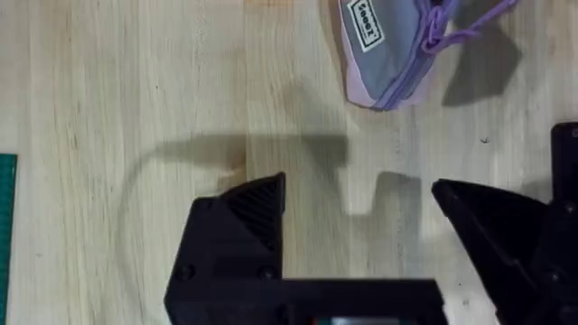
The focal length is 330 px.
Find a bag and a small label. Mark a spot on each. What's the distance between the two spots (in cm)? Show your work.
Bag: pixel (396, 39), depth ~ 23.4 cm
Small label: pixel (368, 28), depth ~ 25.1 cm
Gap across the image ~ 2.2 cm
Depth gap = 25.1 - 23.4 = 1.7 cm
Straight-line distance = sqrt(gap across the image**2 + depth gap**2) = sqrt(2.2**2 + 1.7**2) = 2.8 cm
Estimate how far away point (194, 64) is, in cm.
29.4
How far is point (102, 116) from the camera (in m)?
0.29
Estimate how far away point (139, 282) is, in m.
0.29
